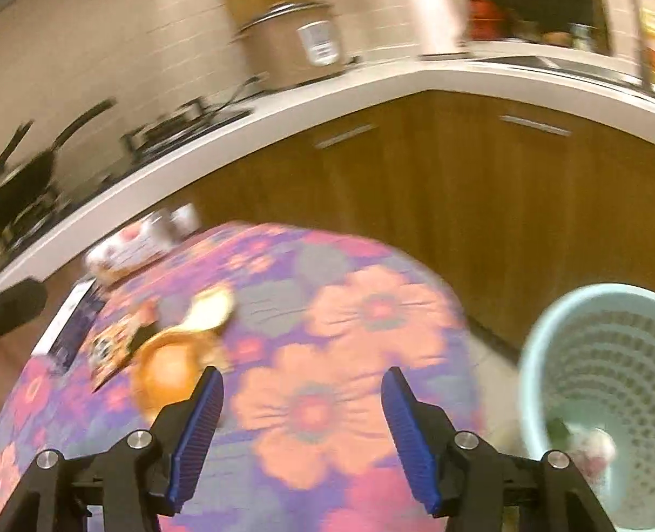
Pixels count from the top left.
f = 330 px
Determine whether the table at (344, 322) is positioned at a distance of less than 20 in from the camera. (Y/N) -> Y
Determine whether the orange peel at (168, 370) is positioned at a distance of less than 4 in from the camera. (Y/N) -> N
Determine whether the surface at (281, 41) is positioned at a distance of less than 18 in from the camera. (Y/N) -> N
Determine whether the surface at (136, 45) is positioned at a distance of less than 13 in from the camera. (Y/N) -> N
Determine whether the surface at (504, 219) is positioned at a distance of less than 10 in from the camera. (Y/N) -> N
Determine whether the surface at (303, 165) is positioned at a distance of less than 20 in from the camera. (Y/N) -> N
